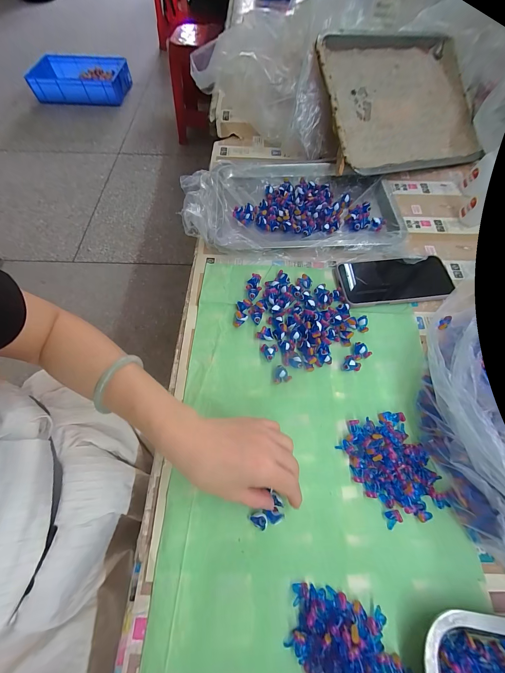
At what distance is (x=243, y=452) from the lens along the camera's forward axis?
221 mm

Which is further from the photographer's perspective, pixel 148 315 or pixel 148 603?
pixel 148 315

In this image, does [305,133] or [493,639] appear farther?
[305,133]

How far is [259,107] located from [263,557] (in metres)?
0.696

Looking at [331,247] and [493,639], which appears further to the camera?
[331,247]

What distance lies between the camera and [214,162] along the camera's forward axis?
0.480 meters

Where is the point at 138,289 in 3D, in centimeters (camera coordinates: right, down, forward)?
(-56.6, -23.3, 130.0)

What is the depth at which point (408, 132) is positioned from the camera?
507 millimetres

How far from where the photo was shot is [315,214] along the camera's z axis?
43.5 centimetres

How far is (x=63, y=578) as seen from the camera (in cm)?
27.2

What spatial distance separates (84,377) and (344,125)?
0.551 m

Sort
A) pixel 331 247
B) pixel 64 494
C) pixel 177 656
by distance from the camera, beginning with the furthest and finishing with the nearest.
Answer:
1. pixel 331 247
2. pixel 64 494
3. pixel 177 656

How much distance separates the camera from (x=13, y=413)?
25.1 centimetres

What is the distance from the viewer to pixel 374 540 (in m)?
0.255

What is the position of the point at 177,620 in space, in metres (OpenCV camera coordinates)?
(-0.066, 0.248, 0.230)

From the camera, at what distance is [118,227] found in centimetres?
154.3

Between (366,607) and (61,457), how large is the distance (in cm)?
33.8

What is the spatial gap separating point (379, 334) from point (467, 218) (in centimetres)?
29.6

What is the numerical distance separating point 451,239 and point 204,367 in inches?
17.80

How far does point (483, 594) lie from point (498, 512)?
0.076 metres

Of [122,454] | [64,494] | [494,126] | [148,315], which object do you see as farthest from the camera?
[148,315]

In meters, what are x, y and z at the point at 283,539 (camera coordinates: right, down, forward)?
(0.030, 0.198, 0.256)

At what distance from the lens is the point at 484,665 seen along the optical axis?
0.214 m
